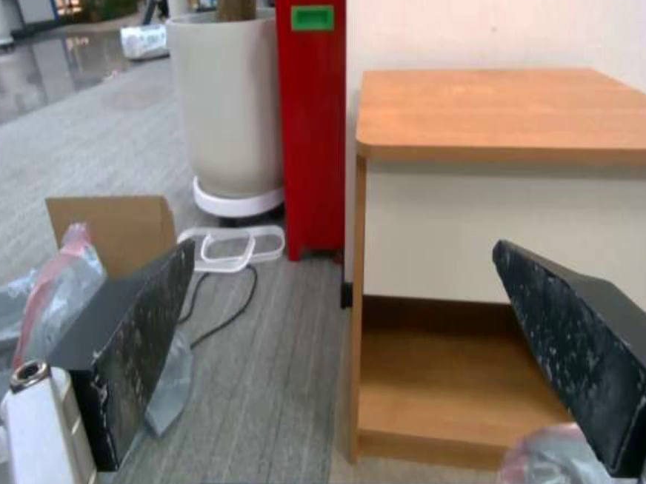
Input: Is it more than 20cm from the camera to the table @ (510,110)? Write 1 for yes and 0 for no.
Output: 1
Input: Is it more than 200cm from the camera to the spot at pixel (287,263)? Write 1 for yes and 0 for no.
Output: 0
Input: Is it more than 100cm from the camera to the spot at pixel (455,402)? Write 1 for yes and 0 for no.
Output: 0
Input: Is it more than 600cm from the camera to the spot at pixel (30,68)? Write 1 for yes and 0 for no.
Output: 0
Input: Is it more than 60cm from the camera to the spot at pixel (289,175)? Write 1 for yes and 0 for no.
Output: 1
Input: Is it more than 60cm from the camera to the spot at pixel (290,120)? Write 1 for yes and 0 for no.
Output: 1
